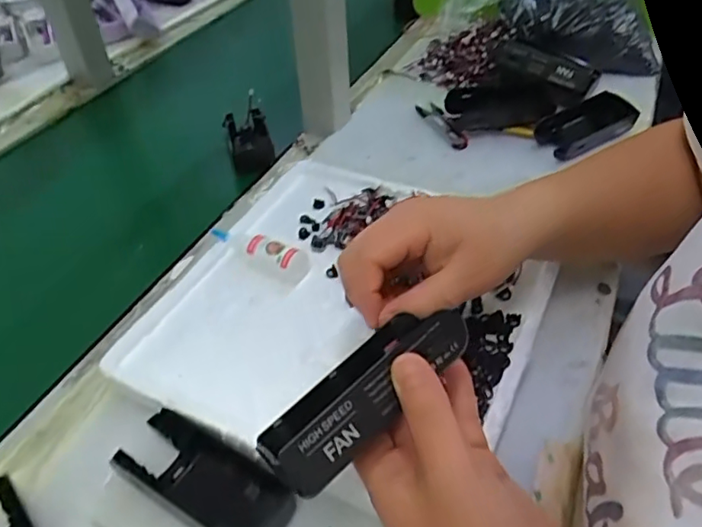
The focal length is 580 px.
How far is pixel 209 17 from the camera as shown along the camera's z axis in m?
0.98

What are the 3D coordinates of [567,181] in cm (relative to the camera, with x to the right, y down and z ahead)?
(14.6, -5.5, 39.5)

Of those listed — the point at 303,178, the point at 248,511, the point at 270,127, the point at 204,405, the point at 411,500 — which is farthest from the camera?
the point at 270,127

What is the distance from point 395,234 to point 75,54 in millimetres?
550

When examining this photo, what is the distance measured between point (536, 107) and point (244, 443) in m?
0.46

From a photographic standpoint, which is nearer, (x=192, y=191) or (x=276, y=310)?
(x=276, y=310)

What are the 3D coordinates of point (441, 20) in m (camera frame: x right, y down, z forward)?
(0.127, -0.338, 0.818)

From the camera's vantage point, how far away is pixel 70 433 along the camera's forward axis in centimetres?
37.8

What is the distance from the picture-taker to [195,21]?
3.165ft

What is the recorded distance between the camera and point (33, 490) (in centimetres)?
34.6

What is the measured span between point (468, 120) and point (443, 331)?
0.38 m

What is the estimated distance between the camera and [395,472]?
263 mm

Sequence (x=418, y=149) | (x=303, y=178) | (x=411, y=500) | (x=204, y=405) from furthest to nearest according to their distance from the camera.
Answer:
1. (x=418, y=149)
2. (x=303, y=178)
3. (x=204, y=405)
4. (x=411, y=500)

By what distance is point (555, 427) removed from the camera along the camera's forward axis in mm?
375

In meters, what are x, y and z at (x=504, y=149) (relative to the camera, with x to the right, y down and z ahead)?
(0.157, -0.117, 0.600)

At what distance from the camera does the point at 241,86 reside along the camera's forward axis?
1113mm

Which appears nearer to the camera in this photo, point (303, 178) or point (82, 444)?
point (82, 444)

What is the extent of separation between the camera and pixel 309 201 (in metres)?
0.52

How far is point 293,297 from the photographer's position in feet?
1.44

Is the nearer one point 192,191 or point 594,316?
point 594,316

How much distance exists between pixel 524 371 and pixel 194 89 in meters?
0.78

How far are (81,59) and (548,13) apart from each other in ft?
1.81

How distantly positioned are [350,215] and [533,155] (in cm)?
22.1
